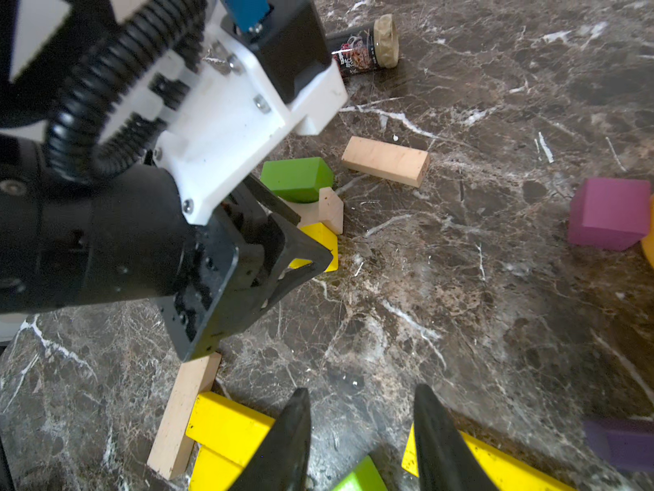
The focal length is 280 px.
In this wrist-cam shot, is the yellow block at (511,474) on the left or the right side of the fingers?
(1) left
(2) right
(2) right
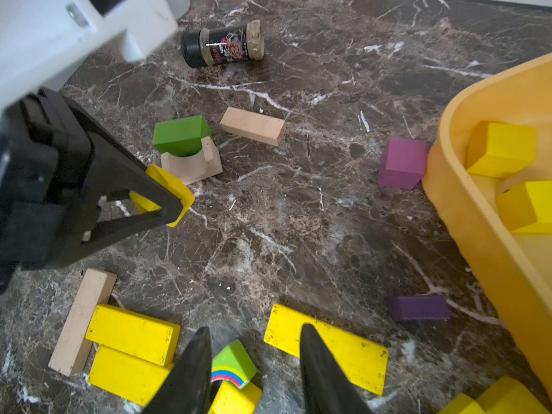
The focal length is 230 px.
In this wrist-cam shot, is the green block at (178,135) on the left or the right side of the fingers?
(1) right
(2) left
(2) left
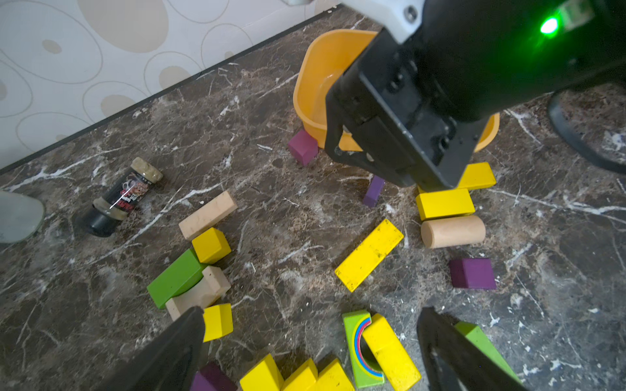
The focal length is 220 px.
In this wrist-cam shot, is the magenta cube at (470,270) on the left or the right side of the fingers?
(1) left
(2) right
(2) right
